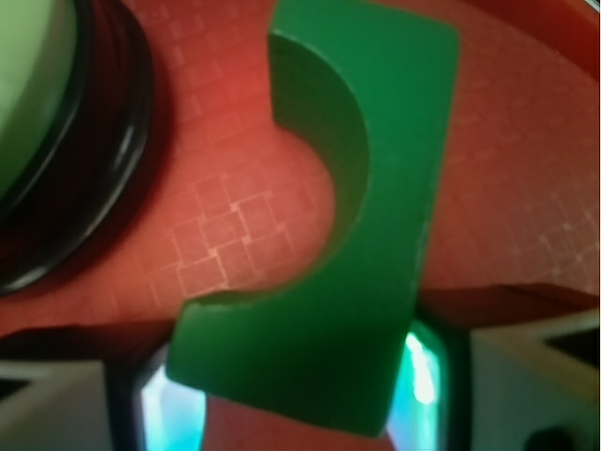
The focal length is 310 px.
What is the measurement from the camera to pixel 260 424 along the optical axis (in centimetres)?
6.7

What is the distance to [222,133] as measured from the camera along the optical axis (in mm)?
75

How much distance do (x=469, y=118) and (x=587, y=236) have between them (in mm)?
42

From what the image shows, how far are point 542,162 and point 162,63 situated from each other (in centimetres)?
10.1

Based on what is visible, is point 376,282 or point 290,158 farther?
point 290,158

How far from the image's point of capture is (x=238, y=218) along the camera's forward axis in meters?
0.072

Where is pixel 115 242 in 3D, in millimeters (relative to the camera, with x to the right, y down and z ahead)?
(-40, 3, 72)

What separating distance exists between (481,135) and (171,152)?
3.04 inches

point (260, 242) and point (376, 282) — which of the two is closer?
point (376, 282)

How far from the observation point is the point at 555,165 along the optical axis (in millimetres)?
73

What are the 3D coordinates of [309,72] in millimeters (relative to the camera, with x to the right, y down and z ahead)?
(4, -25, 49)

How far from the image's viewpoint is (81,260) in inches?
2.82

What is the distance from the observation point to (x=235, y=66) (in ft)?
0.257

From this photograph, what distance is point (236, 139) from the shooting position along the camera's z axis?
2.96 inches

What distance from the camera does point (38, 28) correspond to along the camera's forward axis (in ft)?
0.148

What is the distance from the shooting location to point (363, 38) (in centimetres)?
4.4

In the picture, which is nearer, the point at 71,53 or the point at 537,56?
the point at 71,53

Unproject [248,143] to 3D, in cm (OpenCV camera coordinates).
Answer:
(-0.9, -2.1, 7.5)

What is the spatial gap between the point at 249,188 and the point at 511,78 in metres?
0.076

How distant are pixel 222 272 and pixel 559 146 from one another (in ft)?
0.300
